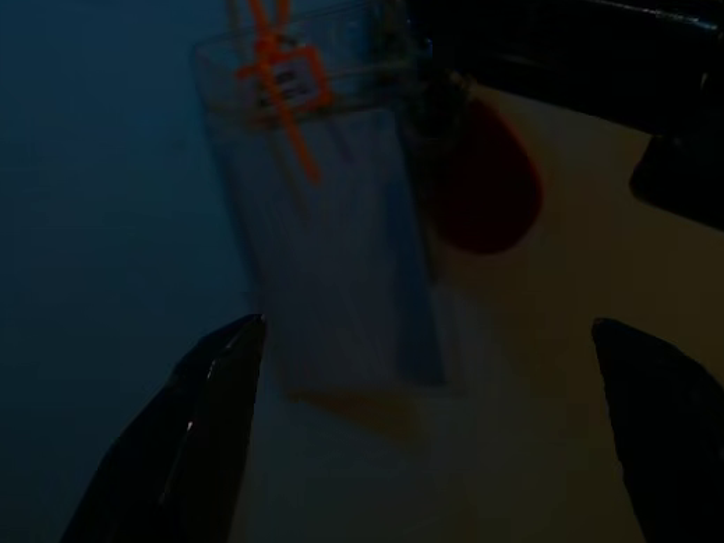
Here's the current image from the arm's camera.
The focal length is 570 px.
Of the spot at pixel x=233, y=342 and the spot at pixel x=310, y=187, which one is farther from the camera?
The spot at pixel x=310, y=187, it's more distant.
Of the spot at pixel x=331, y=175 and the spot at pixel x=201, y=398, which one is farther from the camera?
The spot at pixel x=331, y=175, it's more distant.
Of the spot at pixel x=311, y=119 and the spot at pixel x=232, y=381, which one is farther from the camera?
The spot at pixel x=311, y=119, it's more distant.
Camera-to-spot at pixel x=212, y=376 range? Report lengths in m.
The camera is 0.084 metres from the spot at pixel x=212, y=376.
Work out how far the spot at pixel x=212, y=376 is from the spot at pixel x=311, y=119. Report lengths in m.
My estimate is 0.084 metres.
